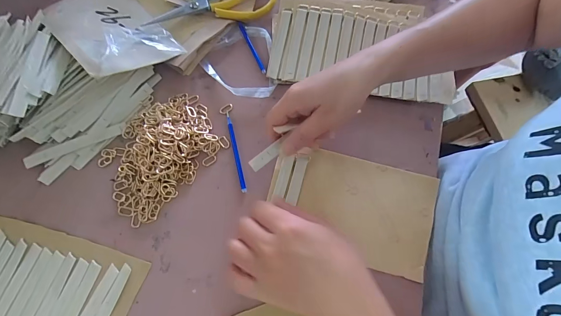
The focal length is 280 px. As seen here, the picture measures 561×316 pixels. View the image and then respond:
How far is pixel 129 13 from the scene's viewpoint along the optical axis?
392mm

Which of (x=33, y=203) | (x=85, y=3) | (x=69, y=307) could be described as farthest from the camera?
(x=85, y=3)

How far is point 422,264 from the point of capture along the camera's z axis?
0.996 feet

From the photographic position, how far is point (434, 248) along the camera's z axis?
0.309m

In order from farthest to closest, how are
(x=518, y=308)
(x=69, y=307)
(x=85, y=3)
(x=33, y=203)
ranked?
1. (x=85, y=3)
2. (x=33, y=203)
3. (x=69, y=307)
4. (x=518, y=308)

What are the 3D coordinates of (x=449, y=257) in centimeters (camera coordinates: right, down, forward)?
(17.6, 10.4, 29.4)

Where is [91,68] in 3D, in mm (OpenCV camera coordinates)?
(-211, -100, 316)

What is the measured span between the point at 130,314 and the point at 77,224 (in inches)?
4.51

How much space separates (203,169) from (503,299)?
309mm

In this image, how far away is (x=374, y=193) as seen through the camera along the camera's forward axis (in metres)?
0.333

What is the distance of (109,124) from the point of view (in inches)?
13.58

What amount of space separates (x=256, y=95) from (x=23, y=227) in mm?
297

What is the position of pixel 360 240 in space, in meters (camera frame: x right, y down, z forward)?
(0.089, 0.091, 0.312)

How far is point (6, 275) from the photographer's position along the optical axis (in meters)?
0.289

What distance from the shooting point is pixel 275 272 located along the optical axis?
8.81 inches

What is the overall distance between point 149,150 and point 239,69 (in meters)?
0.159

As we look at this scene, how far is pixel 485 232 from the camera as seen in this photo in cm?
25.7

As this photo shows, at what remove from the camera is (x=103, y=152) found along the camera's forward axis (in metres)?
0.339

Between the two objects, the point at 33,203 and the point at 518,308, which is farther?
the point at 33,203

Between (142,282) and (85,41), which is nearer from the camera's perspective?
(142,282)

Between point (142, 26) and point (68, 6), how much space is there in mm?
103

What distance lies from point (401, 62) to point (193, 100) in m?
0.251

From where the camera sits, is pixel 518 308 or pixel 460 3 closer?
pixel 518 308
